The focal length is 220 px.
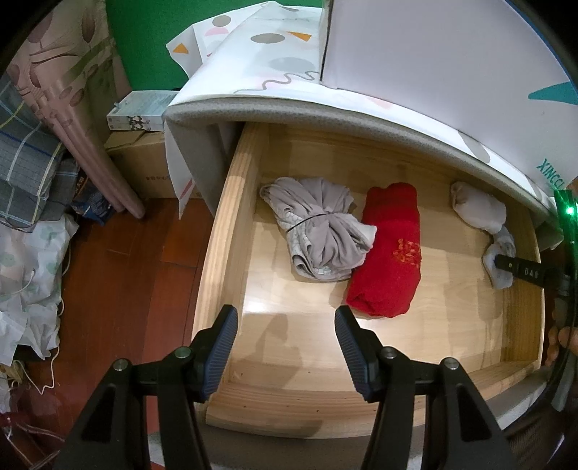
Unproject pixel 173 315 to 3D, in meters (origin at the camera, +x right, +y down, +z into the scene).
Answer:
(-0.264, 0.158, 0.459)

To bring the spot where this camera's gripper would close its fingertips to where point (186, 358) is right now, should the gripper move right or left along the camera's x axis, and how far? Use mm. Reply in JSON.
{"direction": "left", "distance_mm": 34}

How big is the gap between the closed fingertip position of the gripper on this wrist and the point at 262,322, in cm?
6.6

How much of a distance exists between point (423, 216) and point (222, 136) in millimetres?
235

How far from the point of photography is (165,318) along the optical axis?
45.4cm

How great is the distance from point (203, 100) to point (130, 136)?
0.441 meters

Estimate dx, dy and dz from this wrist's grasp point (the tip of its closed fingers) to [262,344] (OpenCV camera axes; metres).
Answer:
(-0.020, 0.049, 0.049)

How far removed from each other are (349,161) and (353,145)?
0.026 m

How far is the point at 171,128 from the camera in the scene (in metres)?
0.107

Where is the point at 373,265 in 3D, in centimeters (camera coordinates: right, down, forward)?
(7.1, 1.4, 16.9)

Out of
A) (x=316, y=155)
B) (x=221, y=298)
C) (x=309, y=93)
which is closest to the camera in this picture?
(x=309, y=93)

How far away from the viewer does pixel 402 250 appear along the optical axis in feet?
0.552

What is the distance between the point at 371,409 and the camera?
120mm

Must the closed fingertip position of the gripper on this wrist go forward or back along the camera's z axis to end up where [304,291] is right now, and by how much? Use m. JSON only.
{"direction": "forward", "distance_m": 0.067}

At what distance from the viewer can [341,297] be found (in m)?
0.197

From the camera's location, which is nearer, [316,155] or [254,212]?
[254,212]

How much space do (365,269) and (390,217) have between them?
0.175 feet

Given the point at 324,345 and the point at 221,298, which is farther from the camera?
the point at 324,345

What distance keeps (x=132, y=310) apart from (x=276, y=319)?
1.566ft

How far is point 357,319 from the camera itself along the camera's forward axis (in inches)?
7.55

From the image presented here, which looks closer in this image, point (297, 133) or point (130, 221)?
point (297, 133)

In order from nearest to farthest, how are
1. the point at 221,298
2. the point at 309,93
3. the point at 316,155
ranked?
the point at 309,93
the point at 221,298
the point at 316,155

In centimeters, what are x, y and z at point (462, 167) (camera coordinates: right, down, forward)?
(11.1, -5.1, 10.0)

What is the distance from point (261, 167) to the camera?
0.211 metres

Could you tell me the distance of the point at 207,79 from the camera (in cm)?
10.1

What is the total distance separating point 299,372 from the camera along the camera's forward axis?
0.568 feet

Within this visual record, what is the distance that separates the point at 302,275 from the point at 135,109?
1.692 ft
